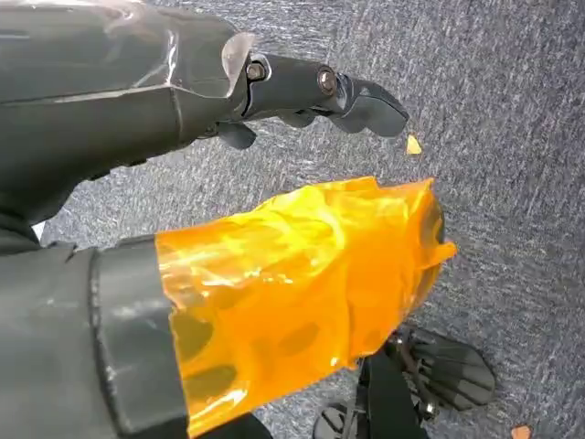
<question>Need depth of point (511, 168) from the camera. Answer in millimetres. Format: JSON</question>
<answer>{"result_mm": 562}</answer>
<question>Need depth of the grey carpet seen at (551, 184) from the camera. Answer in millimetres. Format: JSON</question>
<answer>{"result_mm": 533}</answer>
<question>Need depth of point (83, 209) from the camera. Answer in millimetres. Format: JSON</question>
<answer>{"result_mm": 1138}</answer>
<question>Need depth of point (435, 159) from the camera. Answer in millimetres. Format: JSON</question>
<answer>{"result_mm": 624}</answer>
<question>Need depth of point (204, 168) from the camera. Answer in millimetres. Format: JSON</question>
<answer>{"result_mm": 902}</answer>
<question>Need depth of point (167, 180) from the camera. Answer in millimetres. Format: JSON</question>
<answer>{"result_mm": 962}</answer>
